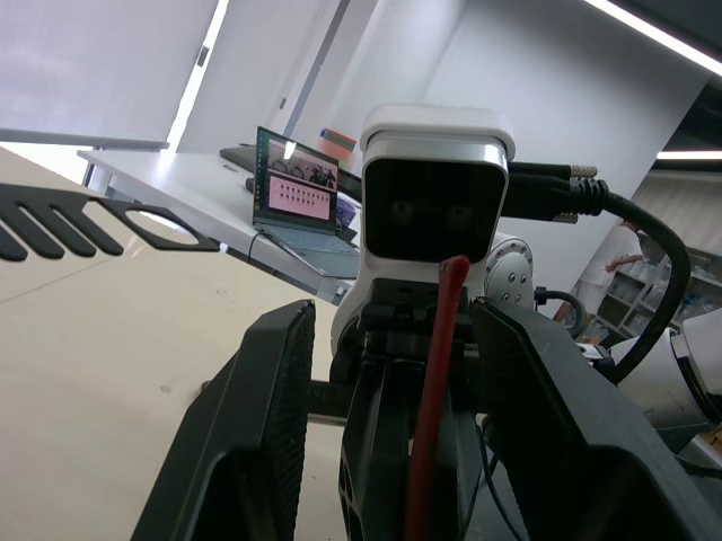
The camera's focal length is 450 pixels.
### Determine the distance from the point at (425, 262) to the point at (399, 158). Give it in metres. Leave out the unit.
0.042

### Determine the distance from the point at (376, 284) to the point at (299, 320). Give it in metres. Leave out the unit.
0.076

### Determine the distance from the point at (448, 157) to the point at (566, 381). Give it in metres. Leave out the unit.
0.081

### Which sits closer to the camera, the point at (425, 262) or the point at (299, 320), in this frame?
point at (299, 320)

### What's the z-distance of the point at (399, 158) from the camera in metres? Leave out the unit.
0.129

